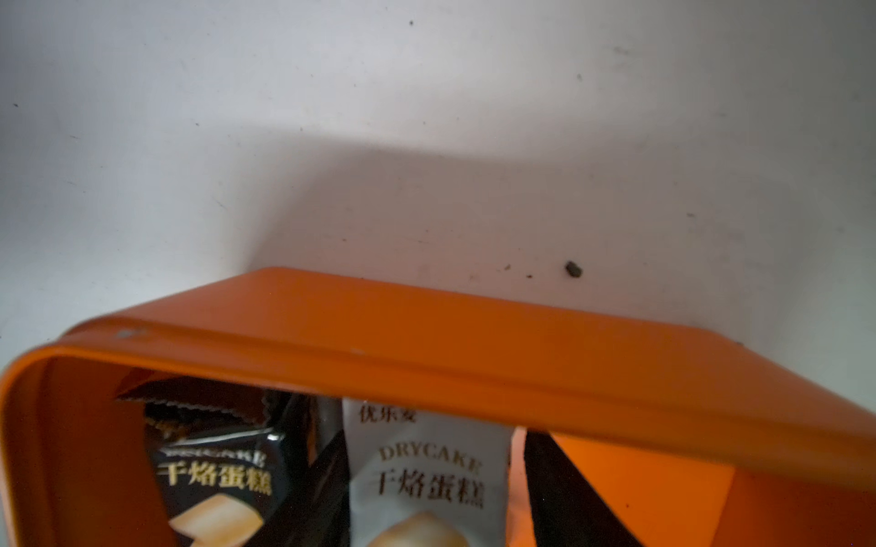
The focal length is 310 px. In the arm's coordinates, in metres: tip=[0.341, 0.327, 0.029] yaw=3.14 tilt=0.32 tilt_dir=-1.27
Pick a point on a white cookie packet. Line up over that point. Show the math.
White cookie packet: pixel (427, 460)
Where the gripper would land: (439, 446)
Offset right in the picture ≈ -0.001 m
Offset up in the picture ≈ 0.012 m, ignoring height (the point only appears below the landing spot because of the viewpoint)
Picture right, in the arm's axes = (cos(yaw), sin(yaw)) = (cos(3.14), sin(3.14)) = (-1.000, 0.002)
Picture up, in the arm's axes = (-sin(yaw), cos(yaw)) = (-0.002, -1.000)
Move = offset right · picture right + offset up · picture up = -0.001 · (-1.000, 0.002) + 0.012 · (-0.002, -1.000) = (0.001, -0.012) m
New position = tip + move = (0.341, 0.327) + (0.001, -0.012) = (0.342, 0.315) m
Length of the move = √(0.001² + (-0.012)²) = 0.012 m
Lined up before moving (within 0.02 m)? 0.012 < 0.02, so yes
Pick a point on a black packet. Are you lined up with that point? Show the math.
Black packet: pixel (226, 434)
Where the gripper would land: (439, 446)
Offset right in the picture ≈ -0.054 m
Offset up in the picture ≈ 0.013 m
Picture right, in the arm's axes = (cos(yaw), sin(yaw)) = (cos(3.14), sin(3.14)) = (-1.000, 0.002)
Picture up, in the arm's axes = (-sin(yaw), cos(yaw)) = (-0.002, -1.000)
Move = offset right · picture right + offset up · picture up = -0.054 · (-1.000, 0.002) + 0.013 · (-0.002, -1.000) = (0.054, -0.013) m
New position = tip + move = (0.341, 0.327) + (0.054, -0.013) = (0.395, 0.314) m
Length of the move = √(0.054² + (-0.013)²) = 0.056 m
Lined up (within 0.02 m)? 0.056 ≥ 0.02, so no
